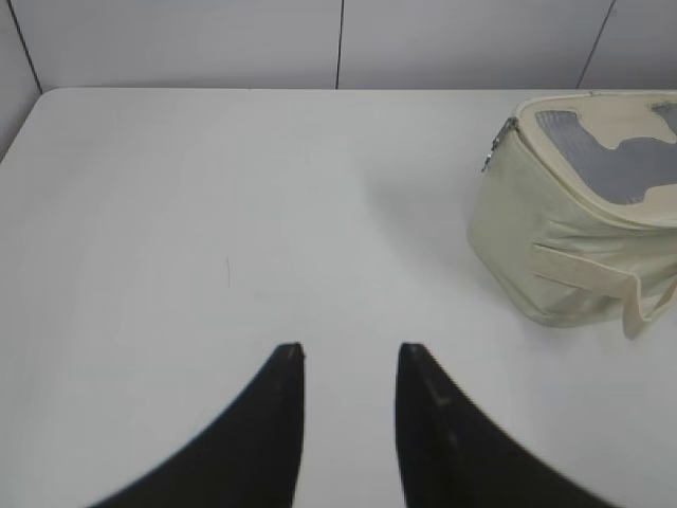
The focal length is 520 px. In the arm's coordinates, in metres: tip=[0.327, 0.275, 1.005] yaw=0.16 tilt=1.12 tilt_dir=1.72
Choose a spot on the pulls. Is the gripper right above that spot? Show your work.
Pulls: pixel (499, 137)
Where the gripper would land: below the picture
Error right in the picture ≈ 0.131 m
Error up in the picture ≈ 0.299 m
Picture right, in the arm's axes = (cos(yaw), sin(yaw)) = (cos(0.16), sin(0.16)) = (0.987, 0.159)
Picture up, in the arm's axes = (-sin(yaw), cos(yaw)) = (-0.159, 0.987)
Move = error right × picture right + error up × picture up = 0.131 × (0.987, 0.159) + 0.299 × (-0.159, 0.987) = (0.082, 0.316) m
New position = tip + move = (0.327, 0.275) + (0.082, 0.316) = (0.409, 0.591) m
Distance to move = √(0.082² + 0.316²) = 0.326 m
Lined up (within 0.02 m)? 0.326 ≥ 0.02, so no
